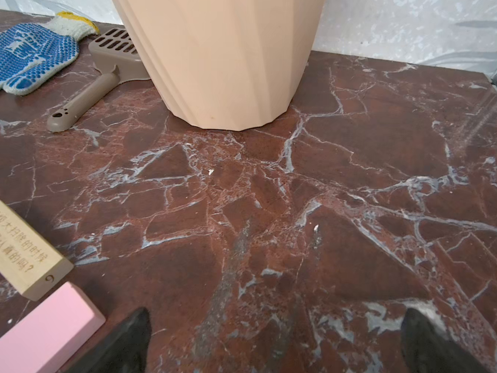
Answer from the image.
Query: To separate the plain tan block @ [19, 252] from the gripper, is it good advice to move the plain tan block @ [19, 252] toward the camera image's left?
Result: Yes
Query: If the plain tan block @ [19, 252] gets picked up only if it is not farther from the camera than the glove @ [12, 59], does the plain tan block @ [19, 252] get picked up?
Result: Yes
Query: If I tell someone to run a cable straight from the camera to one object, which needs more cable, the plain tan block @ [19, 252] or the glove @ [12, 59]?
Result: The glove
Query: If you spun the picture half a turn, which of the plain tan block @ [19, 252] or the pink block @ [16, 365] would sit lower in the frame?
Result: The plain tan block
Query: Facing the same way as the lens, would the pink block @ [16, 365] be off to your right or left?
Result: Left
